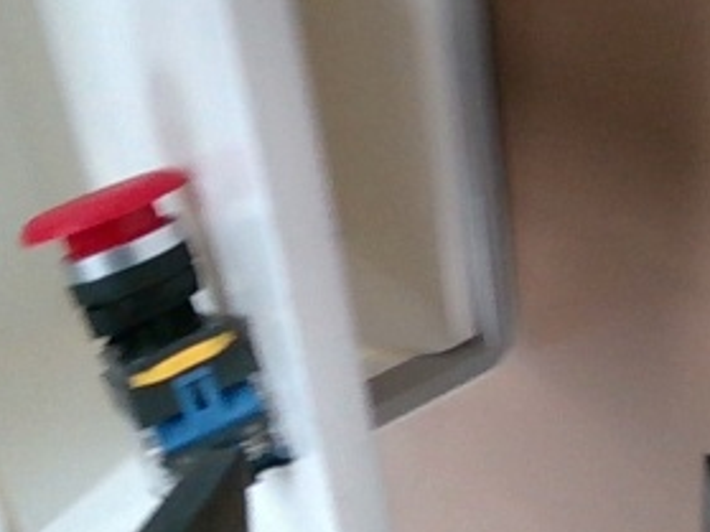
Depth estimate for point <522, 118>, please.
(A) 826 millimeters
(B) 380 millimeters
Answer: B
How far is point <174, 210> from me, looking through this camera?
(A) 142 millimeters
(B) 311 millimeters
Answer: B
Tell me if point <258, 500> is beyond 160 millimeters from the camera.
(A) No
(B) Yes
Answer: B
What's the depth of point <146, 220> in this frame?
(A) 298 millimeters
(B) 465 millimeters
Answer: A
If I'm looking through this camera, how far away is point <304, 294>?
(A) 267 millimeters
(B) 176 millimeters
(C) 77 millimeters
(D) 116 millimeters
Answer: A
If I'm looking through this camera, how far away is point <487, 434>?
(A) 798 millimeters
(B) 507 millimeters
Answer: B
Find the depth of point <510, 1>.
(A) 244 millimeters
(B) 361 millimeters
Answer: B
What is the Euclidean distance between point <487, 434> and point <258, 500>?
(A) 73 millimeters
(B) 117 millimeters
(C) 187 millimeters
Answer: C
